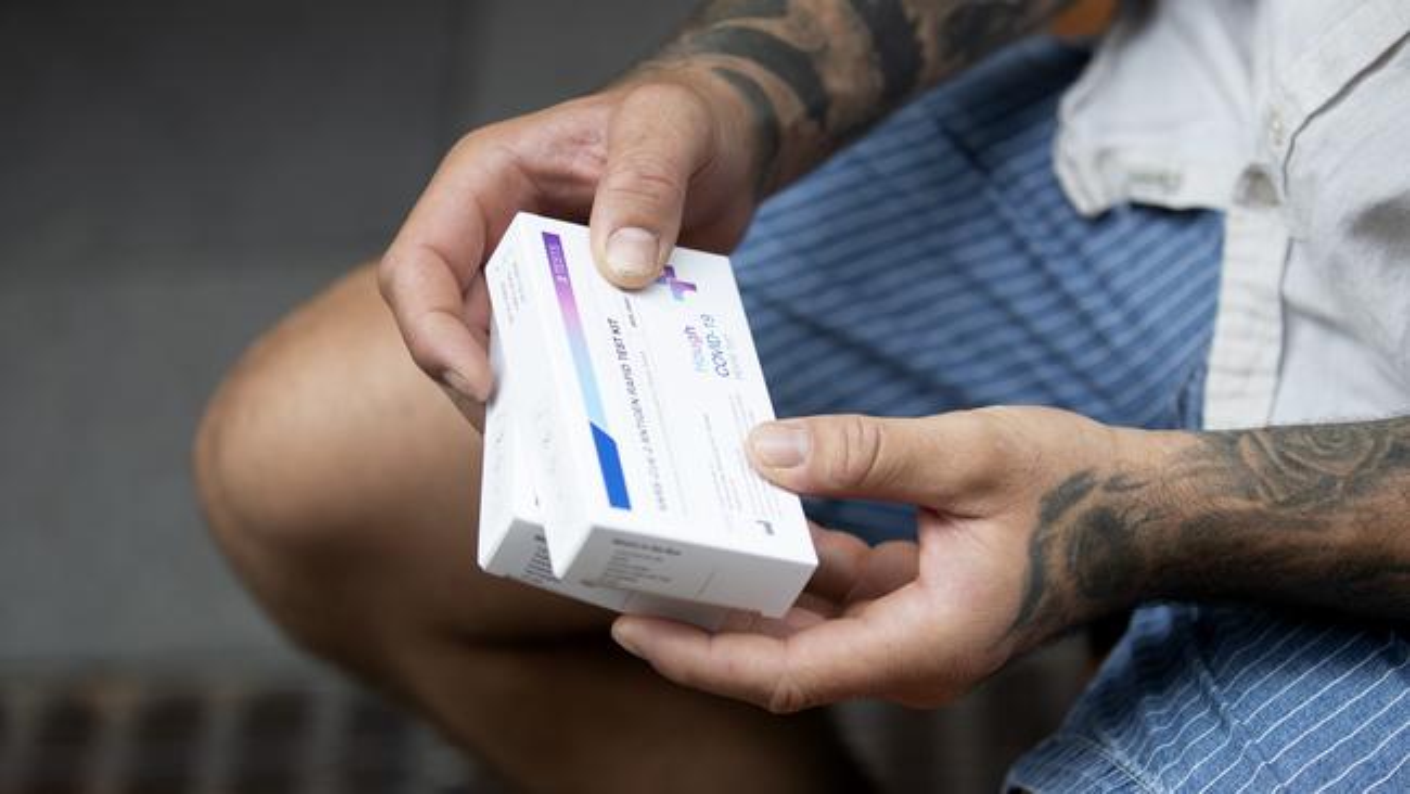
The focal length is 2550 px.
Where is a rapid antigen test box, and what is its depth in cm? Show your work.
Pixel: (632, 434)
Endpoints: (523, 213), (710, 617)
Size in pixels = sqrt((710 - 523)^2 + (617 - 213)^2) = 445 px
Physical size ≈ 13.5 cm
Depth = focal length * physical size / size in pixels = 2550 * 13.5 / 445 = 77.4 cm
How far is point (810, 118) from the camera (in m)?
0.929
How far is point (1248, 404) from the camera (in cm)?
89.6
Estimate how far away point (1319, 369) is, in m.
0.891
